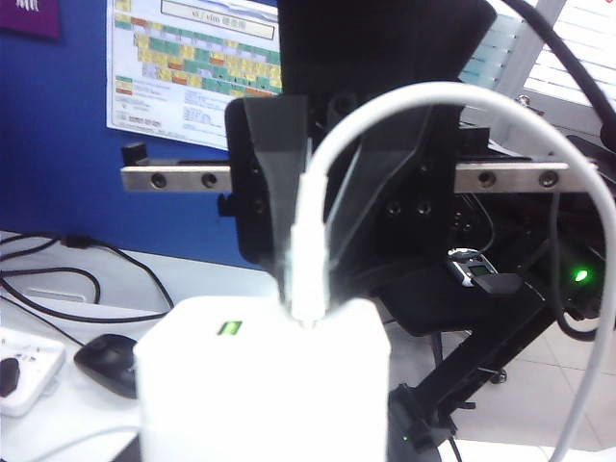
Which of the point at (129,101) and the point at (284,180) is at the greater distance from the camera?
the point at (129,101)
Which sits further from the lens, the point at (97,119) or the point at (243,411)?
the point at (97,119)
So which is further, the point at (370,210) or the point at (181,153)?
the point at (181,153)
